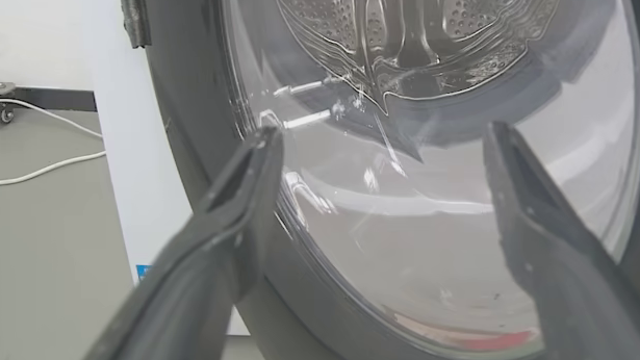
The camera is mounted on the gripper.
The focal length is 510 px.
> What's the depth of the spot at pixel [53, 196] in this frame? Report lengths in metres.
Approx. 0.969 metres.
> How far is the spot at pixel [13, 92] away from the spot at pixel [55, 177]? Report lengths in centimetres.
Approx. 30.5 centimetres.
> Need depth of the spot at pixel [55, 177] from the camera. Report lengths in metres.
Approx. 1.014 metres.
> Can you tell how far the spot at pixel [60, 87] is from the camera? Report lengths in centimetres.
Approx. 117.3 centimetres.
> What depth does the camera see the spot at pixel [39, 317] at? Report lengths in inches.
Approx. 30.0 inches.
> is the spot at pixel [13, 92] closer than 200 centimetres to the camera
Yes.
